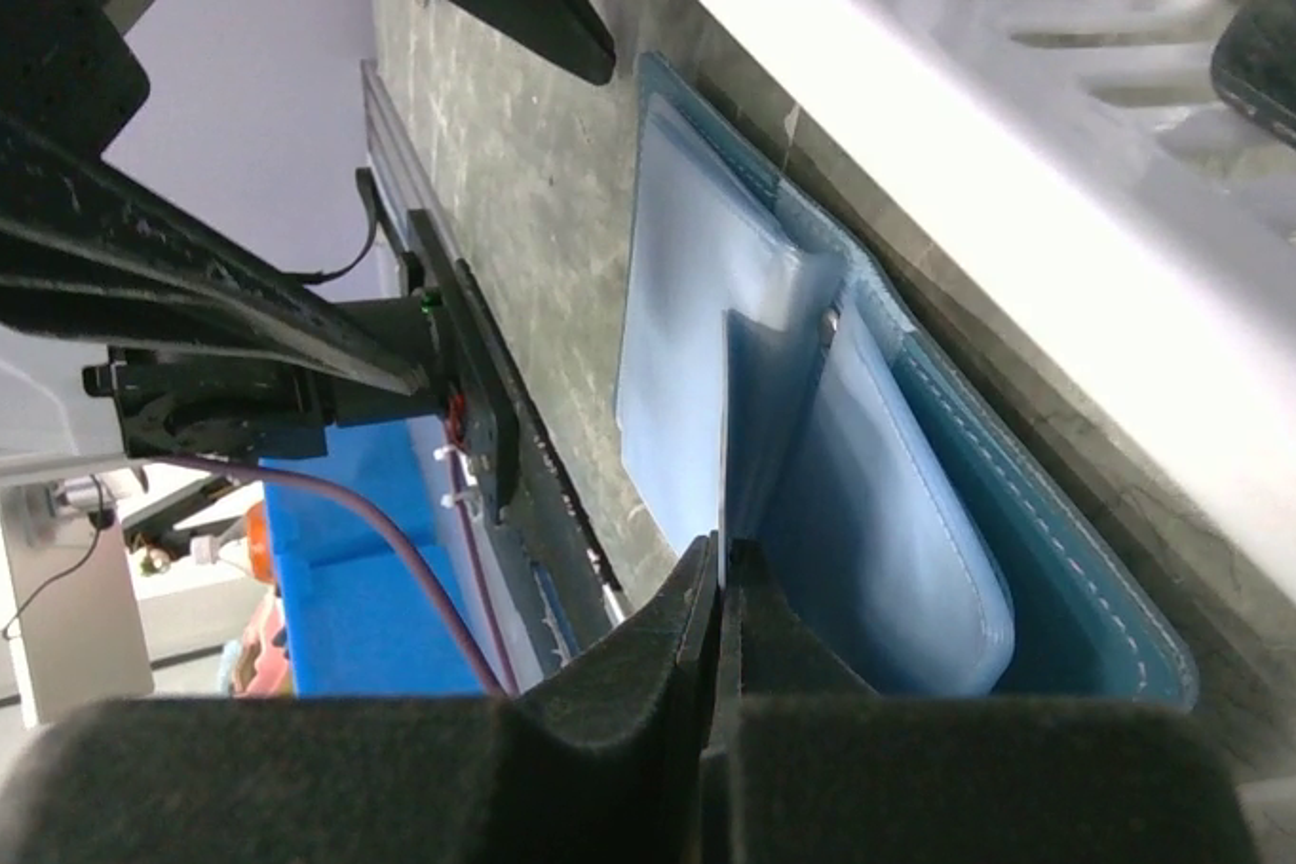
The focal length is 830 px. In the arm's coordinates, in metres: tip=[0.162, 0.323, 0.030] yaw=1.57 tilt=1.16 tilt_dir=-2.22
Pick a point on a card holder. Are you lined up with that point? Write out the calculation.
Card holder: pixel (930, 551)
Where the gripper would land, going straight down: (821, 535)
Offset right in the picture ≈ 0.045 m
Offset up in the picture ≈ 0.015 m
Picture right, in the arm's axes = (cos(yaw), sin(yaw)) = (cos(1.57), sin(1.57)) = (0.001, 1.000)
Picture up, in the arm's axes = (-sin(yaw), cos(yaw)) = (-1.000, 0.001)
Move = offset right · picture right + offset up · picture up = 0.045 · (0.001, 1.000) + 0.015 · (-1.000, 0.001) = (-0.015, 0.045) m
Target = tip + move = (0.162, 0.323) + (-0.015, 0.045) = (0.147, 0.368) m
Length of the move = √((-0.015)² + 0.045²) = 0.047 m
Lined up (within 0.02 m)? 0.047 ≥ 0.02, so no
